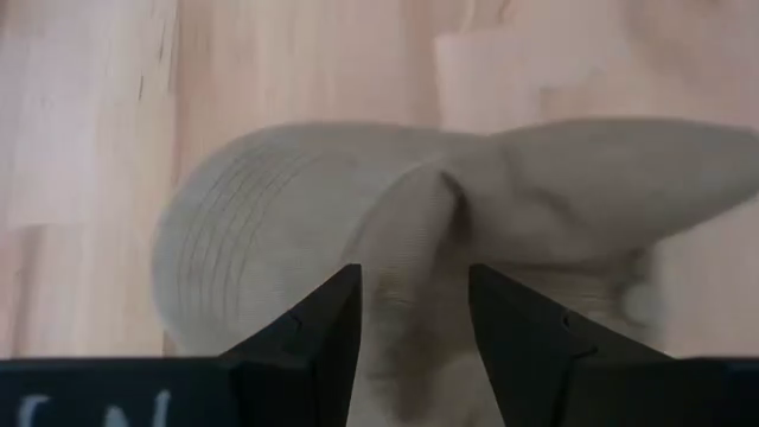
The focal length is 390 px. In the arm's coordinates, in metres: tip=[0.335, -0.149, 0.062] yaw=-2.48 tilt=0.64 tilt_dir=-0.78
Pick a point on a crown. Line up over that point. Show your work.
Crown: pixel (414, 237)
Spot straight below the gripper: (418, 288)
Gap right in the picture ≈ -0.001 m
Gap up in the picture ≈ 0.015 m
Picture right, in the arm's axes = (cos(yaw), sin(yaw)) = (cos(-2.48), sin(-2.48)) = (-0.789, -0.614)
Picture up, in the arm's axes = (-sin(yaw), cos(yaw)) = (0.614, -0.789)
Move = gap right × picture right + gap up × picture up = -0.001 × (-0.789, -0.614) + 0.015 × (0.614, -0.789) = (0.010, -0.011) m
New position = tip + move = (0.335, -0.149) + (0.010, -0.011) = (0.345, -0.160) m
Length of the move = √(0.010² + (-0.011)²) = 0.015 m
Already lined up (within 0.02 m)? 0.015 < 0.02, so yes
